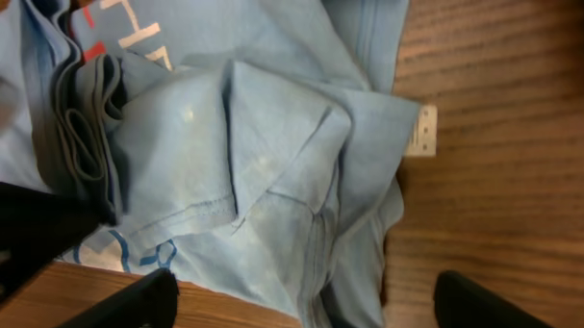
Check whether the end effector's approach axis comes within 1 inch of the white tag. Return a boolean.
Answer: false
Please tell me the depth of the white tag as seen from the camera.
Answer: 6.5 inches
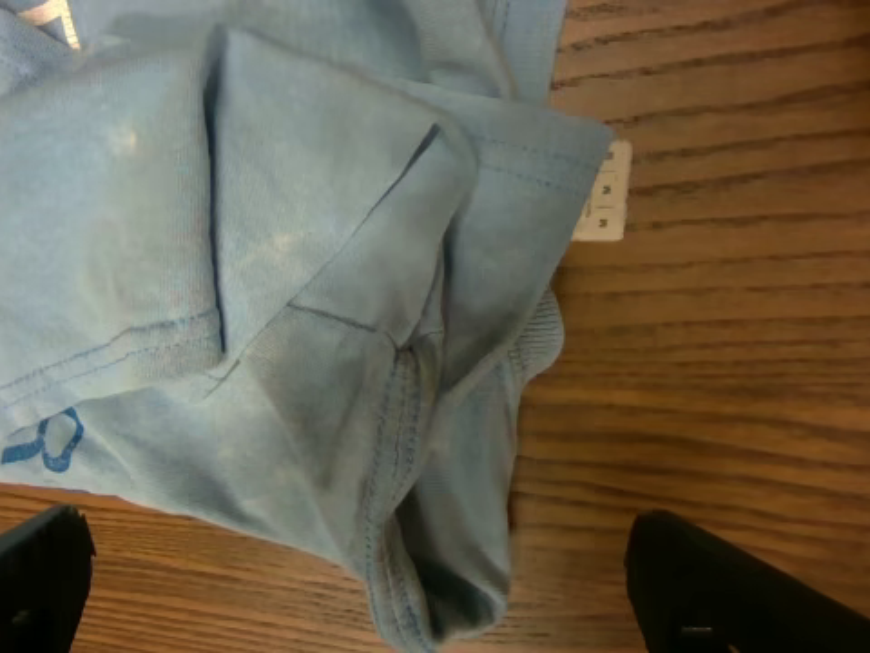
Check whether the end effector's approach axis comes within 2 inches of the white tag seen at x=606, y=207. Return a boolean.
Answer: false
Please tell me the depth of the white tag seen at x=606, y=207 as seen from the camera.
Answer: 6.2 inches
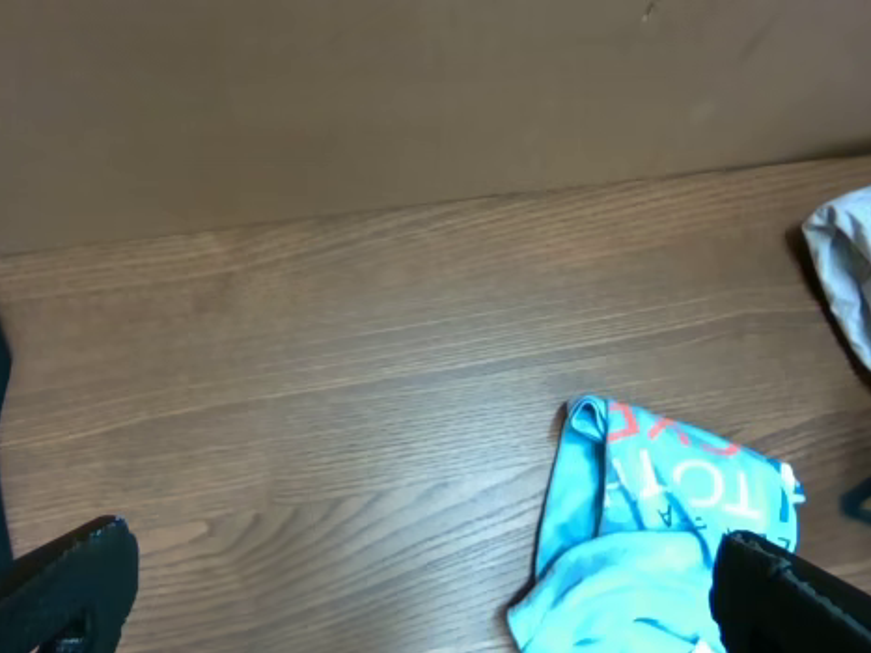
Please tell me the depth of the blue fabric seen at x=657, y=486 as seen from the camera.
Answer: 18.2 inches
